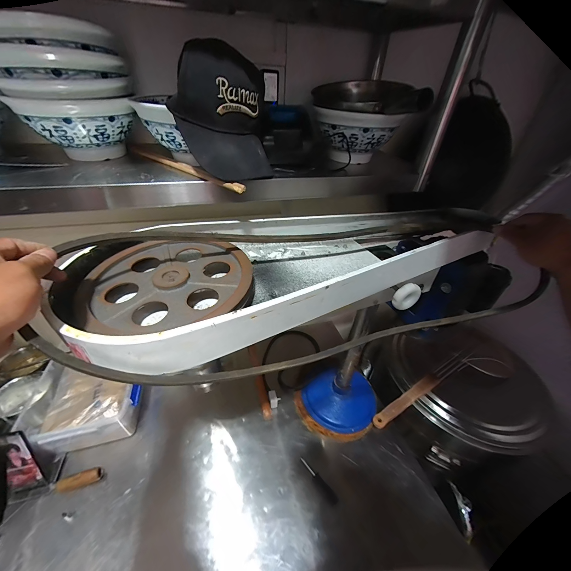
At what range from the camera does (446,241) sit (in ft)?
1.456

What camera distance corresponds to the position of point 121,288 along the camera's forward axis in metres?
0.372

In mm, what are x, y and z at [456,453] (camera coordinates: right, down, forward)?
(528, 519, 763)

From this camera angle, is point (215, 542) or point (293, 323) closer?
point (293, 323)

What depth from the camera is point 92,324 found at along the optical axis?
288 mm

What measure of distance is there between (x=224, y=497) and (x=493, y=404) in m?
0.859

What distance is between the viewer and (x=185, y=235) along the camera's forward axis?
14.34 inches

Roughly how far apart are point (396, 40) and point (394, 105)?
0.254 meters

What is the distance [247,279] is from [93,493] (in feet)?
2.332

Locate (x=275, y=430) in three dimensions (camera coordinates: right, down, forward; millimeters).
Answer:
(-30, 435, 738)

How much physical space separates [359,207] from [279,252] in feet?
0.896

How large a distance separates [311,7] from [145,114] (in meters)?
0.477

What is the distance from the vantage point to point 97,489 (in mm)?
614

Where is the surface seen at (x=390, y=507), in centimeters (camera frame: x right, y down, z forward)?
(25.6, 54.1, 60.2)

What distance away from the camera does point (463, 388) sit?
33.16 inches

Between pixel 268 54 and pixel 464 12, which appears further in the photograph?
pixel 268 54

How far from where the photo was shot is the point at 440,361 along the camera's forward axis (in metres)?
0.833

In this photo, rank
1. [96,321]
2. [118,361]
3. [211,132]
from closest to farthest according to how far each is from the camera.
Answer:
1. [118,361]
2. [96,321]
3. [211,132]

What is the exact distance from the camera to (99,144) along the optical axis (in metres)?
0.462

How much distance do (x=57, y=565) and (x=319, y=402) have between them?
67.5cm

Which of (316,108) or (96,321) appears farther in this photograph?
(316,108)

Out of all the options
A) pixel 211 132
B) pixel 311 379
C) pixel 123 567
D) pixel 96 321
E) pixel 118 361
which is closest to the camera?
pixel 118 361

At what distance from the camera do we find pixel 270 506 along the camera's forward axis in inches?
23.82
